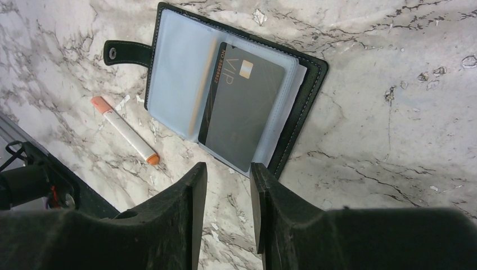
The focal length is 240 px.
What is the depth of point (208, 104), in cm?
19.4
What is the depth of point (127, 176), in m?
0.31
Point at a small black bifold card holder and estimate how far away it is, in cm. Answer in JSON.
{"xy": [234, 84], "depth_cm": 17.6}
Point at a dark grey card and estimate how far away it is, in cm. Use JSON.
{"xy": [247, 77], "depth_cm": 16.8}
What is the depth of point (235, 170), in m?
0.20
